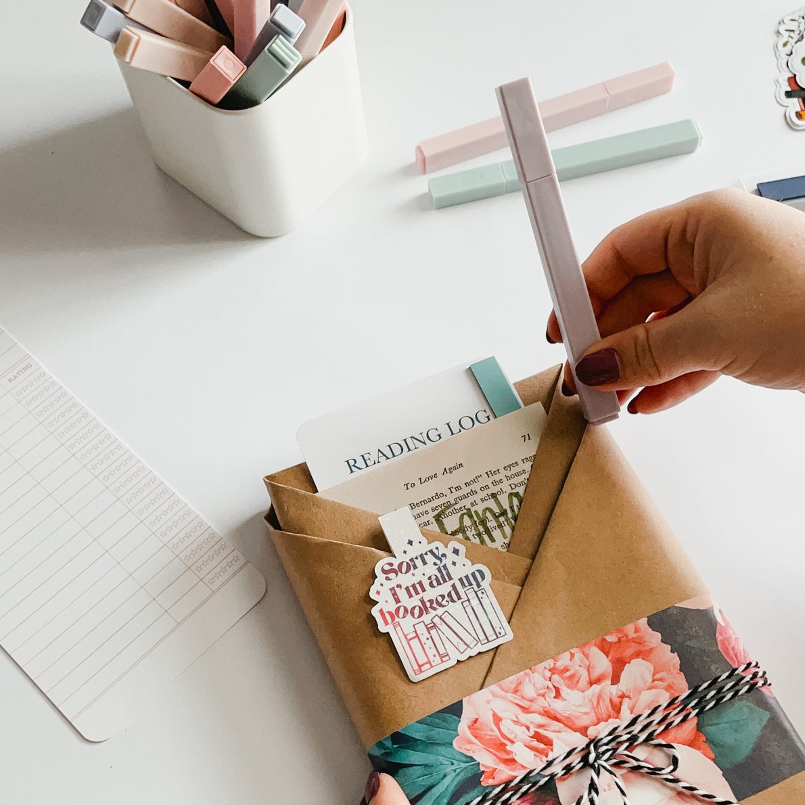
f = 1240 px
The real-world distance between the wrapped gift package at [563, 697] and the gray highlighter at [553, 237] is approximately 17.8 centimetres.
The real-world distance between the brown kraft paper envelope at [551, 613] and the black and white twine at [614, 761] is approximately 5.9 centimetres.
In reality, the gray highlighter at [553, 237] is 1.3 centimetres wide.
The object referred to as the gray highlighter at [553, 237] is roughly 13.8 centimetres long.
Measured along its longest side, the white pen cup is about 9.4 centimetres.
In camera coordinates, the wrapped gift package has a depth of 46.3 centimetres.
